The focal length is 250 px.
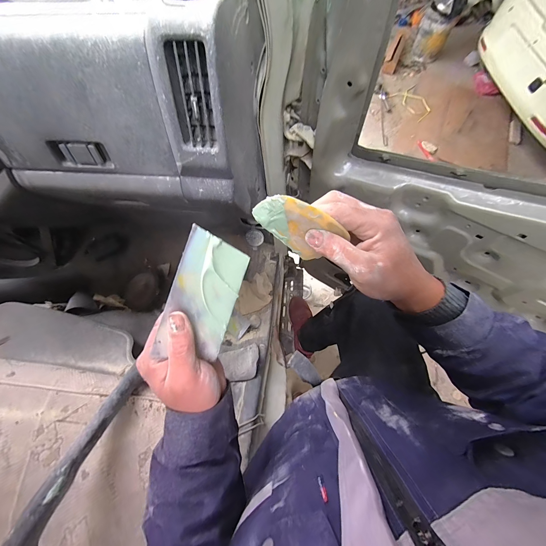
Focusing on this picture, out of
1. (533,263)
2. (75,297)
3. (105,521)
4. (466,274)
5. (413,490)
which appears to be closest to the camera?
(413,490)

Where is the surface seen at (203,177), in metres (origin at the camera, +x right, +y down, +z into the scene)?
(-0.110, -0.151, 0.397)

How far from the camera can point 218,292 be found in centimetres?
28.2

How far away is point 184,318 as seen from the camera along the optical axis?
253 millimetres

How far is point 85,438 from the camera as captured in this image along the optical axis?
1.103ft

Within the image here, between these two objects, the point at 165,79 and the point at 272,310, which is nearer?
the point at 165,79

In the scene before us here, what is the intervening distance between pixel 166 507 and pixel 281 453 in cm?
13.3

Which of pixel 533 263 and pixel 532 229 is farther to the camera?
pixel 533 263

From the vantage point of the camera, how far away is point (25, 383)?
1.406ft

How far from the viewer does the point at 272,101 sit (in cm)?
43.4

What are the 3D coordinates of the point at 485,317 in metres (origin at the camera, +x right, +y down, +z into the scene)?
(0.242, 0.050, 0.287)

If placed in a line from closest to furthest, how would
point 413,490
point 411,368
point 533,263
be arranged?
point 413,490
point 533,263
point 411,368

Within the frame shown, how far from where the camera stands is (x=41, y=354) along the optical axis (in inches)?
23.05

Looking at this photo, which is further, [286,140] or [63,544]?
[286,140]

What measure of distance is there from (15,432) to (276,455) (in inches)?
16.45

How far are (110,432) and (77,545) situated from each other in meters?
0.14

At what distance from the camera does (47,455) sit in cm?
38.3

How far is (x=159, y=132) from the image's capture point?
1.185 feet

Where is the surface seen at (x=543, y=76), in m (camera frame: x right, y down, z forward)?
(1.766, -1.283, 1.640)

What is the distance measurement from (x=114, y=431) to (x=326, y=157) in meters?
0.59

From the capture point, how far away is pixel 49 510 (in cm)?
29.5

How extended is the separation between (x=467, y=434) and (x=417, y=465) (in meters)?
0.05

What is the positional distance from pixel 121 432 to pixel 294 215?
1.402 ft
